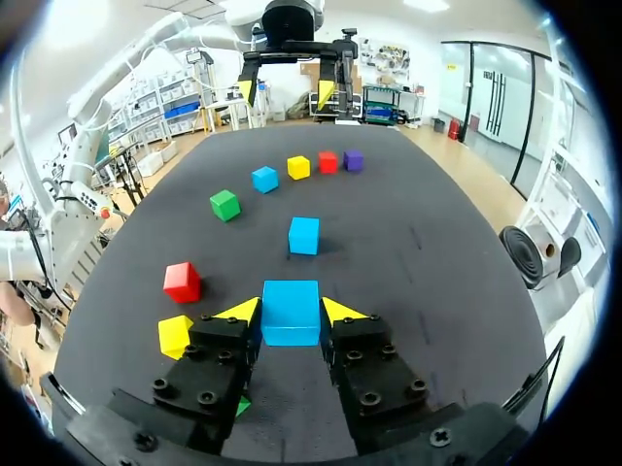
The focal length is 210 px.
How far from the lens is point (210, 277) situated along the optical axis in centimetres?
21.0

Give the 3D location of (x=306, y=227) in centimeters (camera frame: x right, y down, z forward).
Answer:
(0.9, 0.2, 22.1)

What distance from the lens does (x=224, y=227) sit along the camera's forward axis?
0.891 feet

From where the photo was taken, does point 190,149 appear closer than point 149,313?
No

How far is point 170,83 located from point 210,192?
191.65 inches

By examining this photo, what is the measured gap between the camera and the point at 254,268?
21.9 cm

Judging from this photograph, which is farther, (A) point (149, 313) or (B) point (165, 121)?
(B) point (165, 121)

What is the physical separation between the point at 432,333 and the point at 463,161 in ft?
11.232

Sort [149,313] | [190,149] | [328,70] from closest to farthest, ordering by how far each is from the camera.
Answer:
[149,313] → [328,70] → [190,149]

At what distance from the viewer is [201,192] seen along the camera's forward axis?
1.136 ft

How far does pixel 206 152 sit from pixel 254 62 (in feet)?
1.141

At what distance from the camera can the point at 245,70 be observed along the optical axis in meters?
0.217

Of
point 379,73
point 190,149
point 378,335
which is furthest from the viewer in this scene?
point 379,73

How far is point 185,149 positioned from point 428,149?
157.10 inches

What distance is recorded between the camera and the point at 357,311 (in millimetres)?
174

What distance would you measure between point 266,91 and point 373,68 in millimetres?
2295

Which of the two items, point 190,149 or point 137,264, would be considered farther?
point 190,149

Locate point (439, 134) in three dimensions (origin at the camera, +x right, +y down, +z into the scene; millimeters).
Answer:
(2981, -1931, 3243)

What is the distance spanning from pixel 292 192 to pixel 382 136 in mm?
399

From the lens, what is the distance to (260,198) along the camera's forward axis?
0.319m

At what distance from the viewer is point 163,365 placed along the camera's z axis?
12.8 centimetres

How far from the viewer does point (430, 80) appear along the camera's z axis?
3.047 m

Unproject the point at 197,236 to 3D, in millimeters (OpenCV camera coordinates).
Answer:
(-138, 14, 261)
